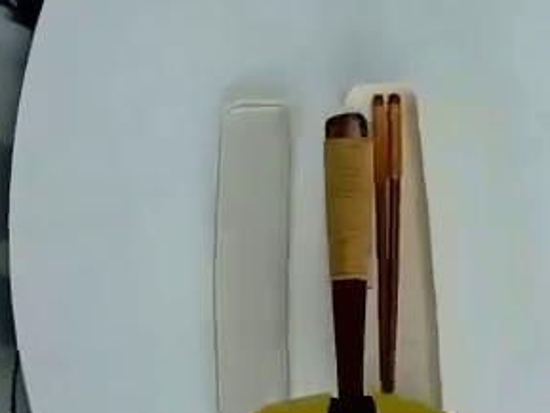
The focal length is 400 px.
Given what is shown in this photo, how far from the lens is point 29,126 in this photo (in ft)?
1.049

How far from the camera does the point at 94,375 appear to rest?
0.920ft

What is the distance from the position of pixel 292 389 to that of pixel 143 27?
1.032 ft

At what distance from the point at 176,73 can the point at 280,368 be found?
23.6 centimetres

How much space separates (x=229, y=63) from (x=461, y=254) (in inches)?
8.83

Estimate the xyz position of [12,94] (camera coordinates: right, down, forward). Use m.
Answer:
(-0.294, -0.121, 0.361)

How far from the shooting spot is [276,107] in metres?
0.288

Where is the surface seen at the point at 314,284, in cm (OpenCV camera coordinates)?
(2.6, 5.3, 26.7)

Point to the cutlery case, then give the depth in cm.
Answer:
(254, 263), 27.5 cm

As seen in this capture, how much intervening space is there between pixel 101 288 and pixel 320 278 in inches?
6.64

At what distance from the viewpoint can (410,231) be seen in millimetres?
254

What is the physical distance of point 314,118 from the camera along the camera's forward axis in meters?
0.283

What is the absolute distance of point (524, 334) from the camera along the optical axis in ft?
0.795

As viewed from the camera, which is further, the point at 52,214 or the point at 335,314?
the point at 52,214

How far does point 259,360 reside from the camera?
265 mm

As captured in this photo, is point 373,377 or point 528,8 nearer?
point 373,377

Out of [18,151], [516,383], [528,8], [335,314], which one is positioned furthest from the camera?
[18,151]

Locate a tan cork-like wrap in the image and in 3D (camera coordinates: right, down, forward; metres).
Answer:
(347,229), at (0.022, 0.007, 0.123)

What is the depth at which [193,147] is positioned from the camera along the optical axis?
11.52 inches

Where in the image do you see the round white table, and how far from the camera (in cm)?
(474, 58), 27.5 cm
